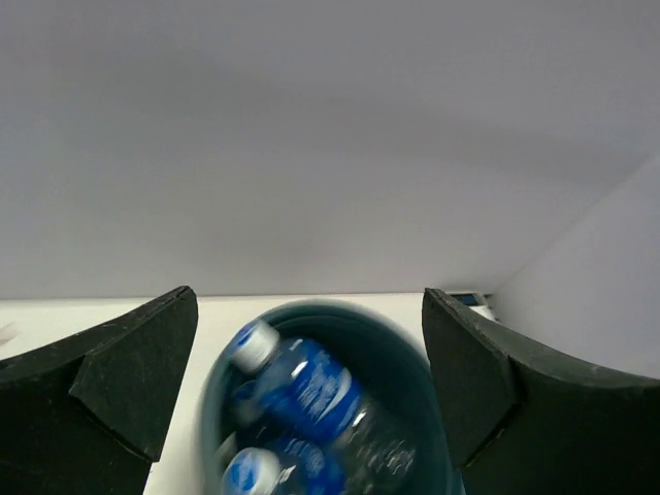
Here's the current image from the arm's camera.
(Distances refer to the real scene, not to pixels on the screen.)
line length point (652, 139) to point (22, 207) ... 33.5 inches
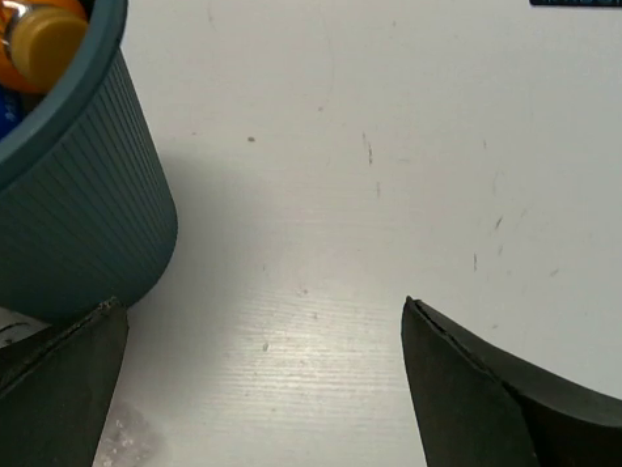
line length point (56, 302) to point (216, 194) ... 7.1 inches
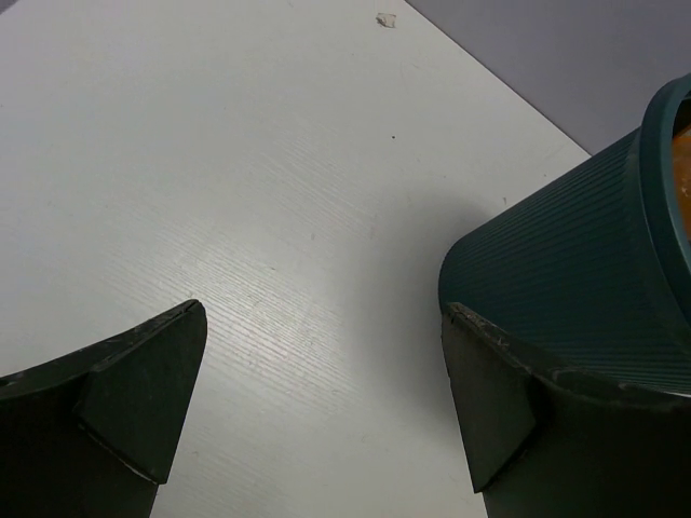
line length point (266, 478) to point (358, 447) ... 3.3 inches
